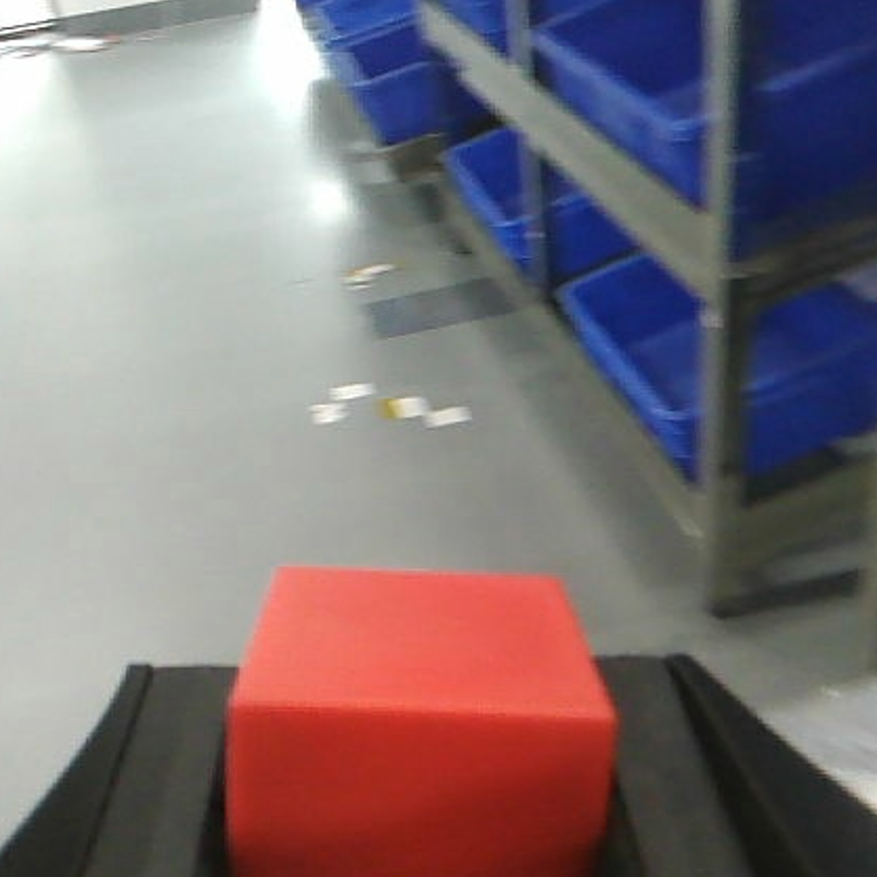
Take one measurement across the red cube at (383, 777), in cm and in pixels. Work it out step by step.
Real size ≈ 3.3 cm
Endpoints: (227, 777), (609, 777)
Apparent size = 609 − 227 = 382 px
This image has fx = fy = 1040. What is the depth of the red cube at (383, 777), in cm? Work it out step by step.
Depth = focal length × real size / apparent size = 1040 × 3.3 / 382 = 9.0 cm
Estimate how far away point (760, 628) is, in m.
1.346
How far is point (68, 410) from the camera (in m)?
2.077
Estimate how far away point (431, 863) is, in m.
0.094
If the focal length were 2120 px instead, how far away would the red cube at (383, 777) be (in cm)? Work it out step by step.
Depth = focal length × real size / apparent size = 2120 × 3.3 / 382 = 18.3 cm
